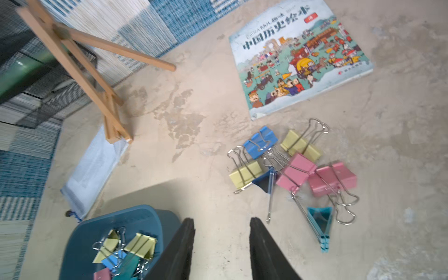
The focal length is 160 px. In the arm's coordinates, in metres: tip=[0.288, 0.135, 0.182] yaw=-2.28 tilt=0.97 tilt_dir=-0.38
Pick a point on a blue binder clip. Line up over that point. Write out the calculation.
Blue binder clip: pixel (263, 139)
Spot straight below the gripper: (270, 222)
Error right in the image ≈ 0.007 m (as if seen from straight overhead; perspective puts the point's pixel left of the landing spot)
Error up in the image ≈ 0.114 m
Image right, in the arm's axes = (cos(yaw), sin(yaw)) = (cos(-2.28), sin(-2.28)) = (-0.651, -0.759)
Image up, in the arm's axes = (-sin(yaw), cos(yaw)) = (0.759, -0.651)
Move = error right · image right + error up · image up = 0.007 · (-0.651, -0.759) + 0.114 · (0.759, -0.651) = (0.082, -0.080) m
New position = tip + move = (0.288, 0.135) + (0.082, -0.080) = (0.370, 0.055) m
Distance to move = √(0.082² + (-0.080)²) = 0.115 m
Lined up already (within 0.02 m)? 0.115 ≥ 0.02, so no
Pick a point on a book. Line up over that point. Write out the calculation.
Book: pixel (297, 54)
Spot straight below the gripper: (270, 222)
Error right in the image ≈ 0.084 m
Error up in the image ≈ 0.267 m
Image right, in the arm's axes = (cos(yaw), sin(yaw)) = (cos(-2.28), sin(-2.28)) = (-0.651, -0.759)
Image up, in the arm's axes = (-sin(yaw), cos(yaw)) = (0.759, -0.651)
Move = error right · image right + error up · image up = 0.084 · (-0.651, -0.759) + 0.267 · (0.759, -0.651) = (0.148, -0.238) m
New position = tip + move = (0.288, 0.135) + (0.148, -0.238) = (0.436, -0.103) m
Distance to move = √(0.148² + (-0.238)²) = 0.280 m
Lined up already (within 0.02 m)? 0.280 ≥ 0.02, so no
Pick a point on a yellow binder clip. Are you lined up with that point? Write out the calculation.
Yellow binder clip: pixel (294, 144)
Spot straight below the gripper: (270, 222)
Error right in the image ≈ 0.051 m
Error up in the image ≈ 0.102 m
Image right, in the arm's axes = (cos(yaw), sin(yaw)) = (cos(-2.28), sin(-2.28)) = (-0.651, -0.759)
Image up, in the arm's axes = (-sin(yaw), cos(yaw)) = (0.759, -0.651)
Move = error right · image right + error up · image up = 0.051 · (-0.651, -0.759) + 0.102 · (0.759, -0.651) = (0.044, -0.105) m
New position = tip + move = (0.288, 0.135) + (0.044, -0.105) = (0.332, 0.030) m
Distance to move = √(0.044² + (-0.105)²) = 0.114 m
Lined up (within 0.02 m)? 0.114 ≥ 0.02, so no
